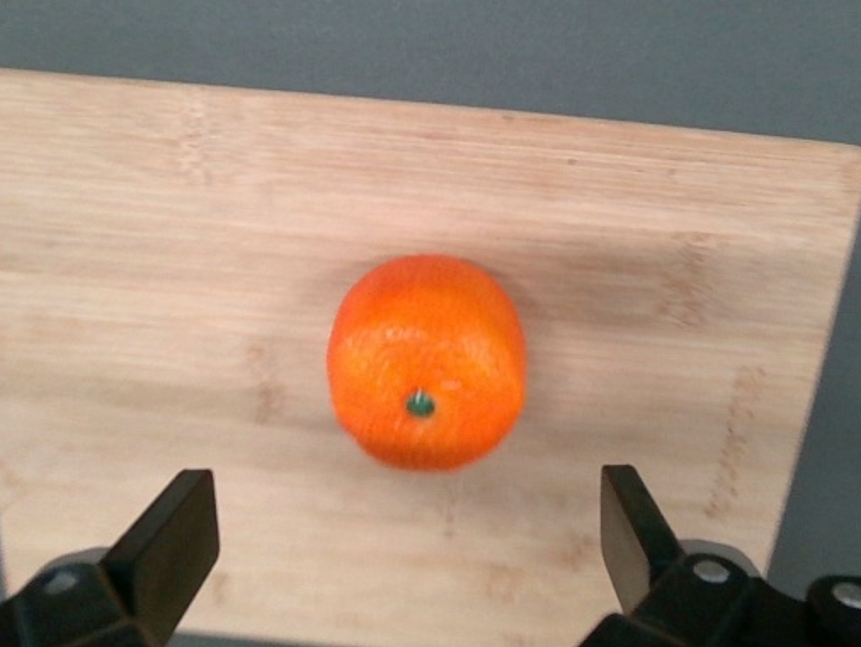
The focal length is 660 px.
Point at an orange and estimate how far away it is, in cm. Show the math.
Position in the image: (426, 351)
Endpoints: (426, 254), (426, 469)
Span in the image = 469 - 254 = 215 px
True span ≈ 6.9 cm
Distance = focal length · true span / span in the image = 660 · 6.9 / 215 = 21.2 cm
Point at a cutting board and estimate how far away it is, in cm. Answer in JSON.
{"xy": [172, 235], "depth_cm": 24.4}
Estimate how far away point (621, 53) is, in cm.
23.3
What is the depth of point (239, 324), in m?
0.253
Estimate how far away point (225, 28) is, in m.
0.235
